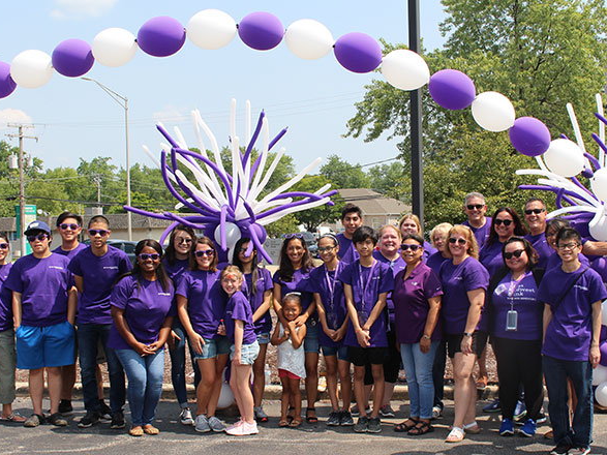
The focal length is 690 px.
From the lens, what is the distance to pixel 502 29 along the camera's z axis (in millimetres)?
27982

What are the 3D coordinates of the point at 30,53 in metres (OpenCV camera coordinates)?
(-2.26, -1.44, 5.76)

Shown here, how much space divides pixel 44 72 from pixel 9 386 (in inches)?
105

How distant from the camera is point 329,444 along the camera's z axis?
17.0 ft

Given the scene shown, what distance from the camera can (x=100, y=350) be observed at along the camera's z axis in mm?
6006

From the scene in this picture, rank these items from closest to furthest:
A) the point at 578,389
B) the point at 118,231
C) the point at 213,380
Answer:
1. the point at 578,389
2. the point at 213,380
3. the point at 118,231

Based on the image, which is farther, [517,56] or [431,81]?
[517,56]

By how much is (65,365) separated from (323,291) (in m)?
2.30

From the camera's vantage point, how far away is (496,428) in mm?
5495

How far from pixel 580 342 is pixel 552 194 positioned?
45.3ft

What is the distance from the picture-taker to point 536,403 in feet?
16.9

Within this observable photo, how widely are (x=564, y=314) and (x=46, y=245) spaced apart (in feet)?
13.7

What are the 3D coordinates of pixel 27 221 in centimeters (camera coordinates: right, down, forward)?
(-1410, -29, 3554)

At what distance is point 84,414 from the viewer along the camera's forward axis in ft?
20.5

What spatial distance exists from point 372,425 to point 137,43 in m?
3.64

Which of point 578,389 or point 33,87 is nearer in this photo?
point 578,389

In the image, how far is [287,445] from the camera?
17.0 ft

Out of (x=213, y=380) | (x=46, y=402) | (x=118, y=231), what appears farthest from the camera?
(x=118, y=231)

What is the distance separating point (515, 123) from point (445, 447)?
2454 millimetres

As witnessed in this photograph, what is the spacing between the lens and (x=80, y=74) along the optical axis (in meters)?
5.86

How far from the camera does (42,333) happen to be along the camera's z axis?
229 inches

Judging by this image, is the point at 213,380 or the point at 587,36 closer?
the point at 213,380

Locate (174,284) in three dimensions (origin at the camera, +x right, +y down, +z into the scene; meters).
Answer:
(-1.06, 0.47, 5.65)
